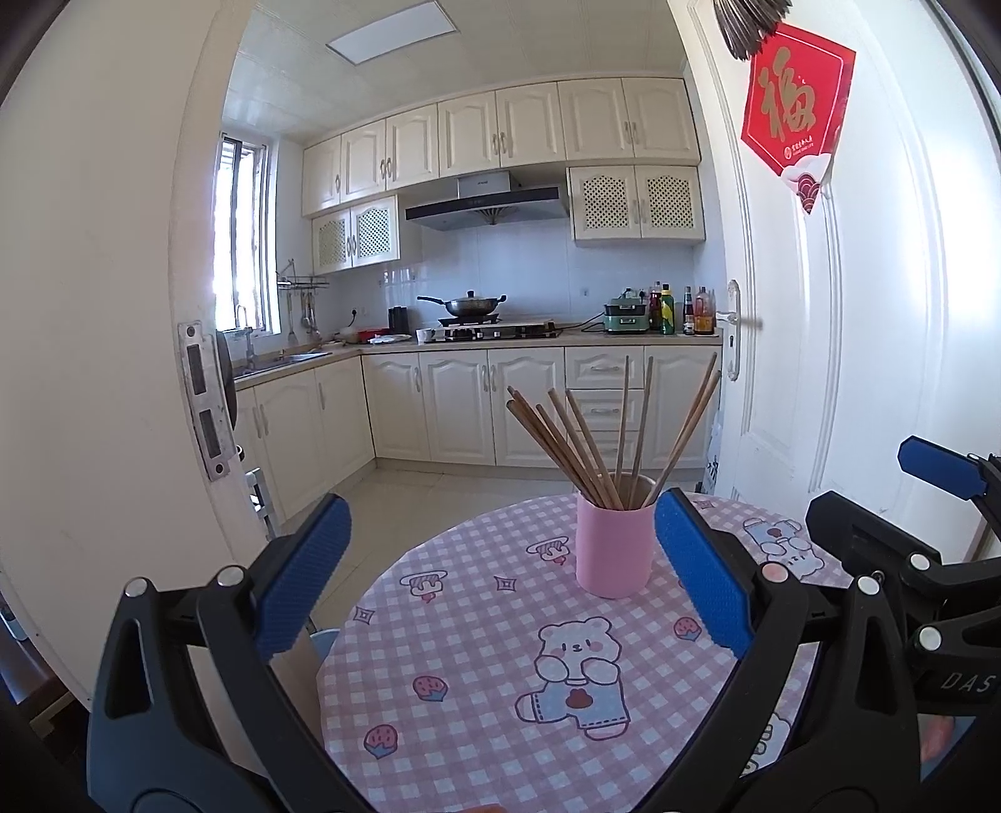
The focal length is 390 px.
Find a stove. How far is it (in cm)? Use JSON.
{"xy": [543, 328], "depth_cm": 213.3}
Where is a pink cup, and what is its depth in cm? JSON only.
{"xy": [617, 543], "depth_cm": 31.9}
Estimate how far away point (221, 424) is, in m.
0.286
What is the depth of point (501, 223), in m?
2.343
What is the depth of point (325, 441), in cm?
188.1
